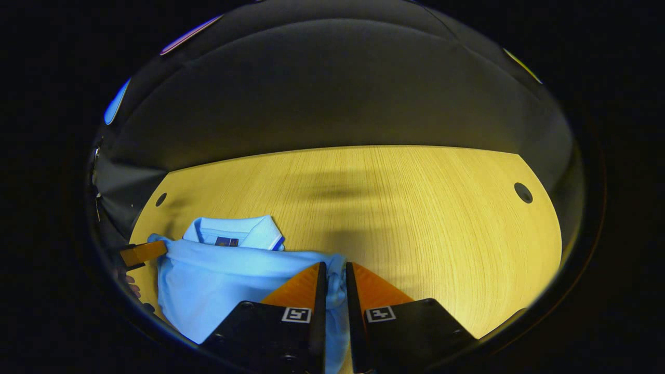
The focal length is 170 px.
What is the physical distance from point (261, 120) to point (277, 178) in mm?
107

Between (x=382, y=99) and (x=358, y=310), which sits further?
(x=382, y=99)

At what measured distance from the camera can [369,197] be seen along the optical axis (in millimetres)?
193

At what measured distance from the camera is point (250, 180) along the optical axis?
24.7 cm

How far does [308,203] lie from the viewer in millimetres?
199

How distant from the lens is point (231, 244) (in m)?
0.167

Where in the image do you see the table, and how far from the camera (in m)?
(415, 208), 0.172 m

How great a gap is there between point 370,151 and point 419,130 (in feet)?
0.309

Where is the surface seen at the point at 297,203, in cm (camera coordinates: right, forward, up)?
(-4.4, 20.1, -1.7)

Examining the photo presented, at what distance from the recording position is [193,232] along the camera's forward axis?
0.554 feet

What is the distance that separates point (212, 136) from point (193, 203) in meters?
0.147

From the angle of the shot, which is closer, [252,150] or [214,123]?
[214,123]

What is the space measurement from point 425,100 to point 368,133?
111 millimetres

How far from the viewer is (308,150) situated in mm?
282

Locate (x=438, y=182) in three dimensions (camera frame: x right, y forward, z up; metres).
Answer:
(0.142, 0.193, 0.015)

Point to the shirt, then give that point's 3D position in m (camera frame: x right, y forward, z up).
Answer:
[223, 275], at (-0.115, 0.127, -0.100)

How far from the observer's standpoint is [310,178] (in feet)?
0.758

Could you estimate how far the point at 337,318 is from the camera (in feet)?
0.310

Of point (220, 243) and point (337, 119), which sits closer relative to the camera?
point (220, 243)
